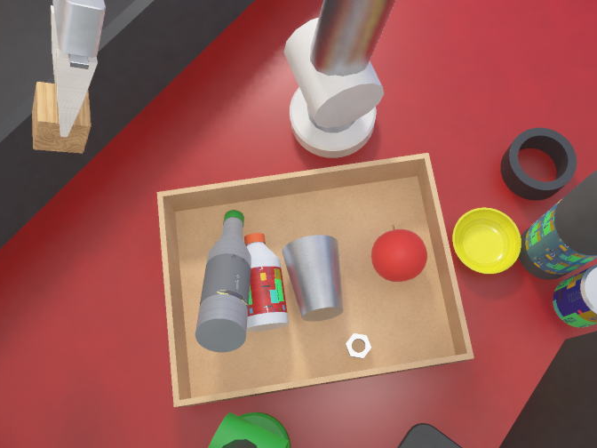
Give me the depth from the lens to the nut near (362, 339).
849 mm.
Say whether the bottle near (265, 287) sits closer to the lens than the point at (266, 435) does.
No.
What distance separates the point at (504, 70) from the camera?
984 mm.
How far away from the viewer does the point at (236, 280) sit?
751 mm.
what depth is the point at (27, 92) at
1776 mm.
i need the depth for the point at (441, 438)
814 mm.
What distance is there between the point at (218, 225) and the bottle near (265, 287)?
151 mm.
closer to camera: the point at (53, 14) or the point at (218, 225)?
The point at (53, 14).
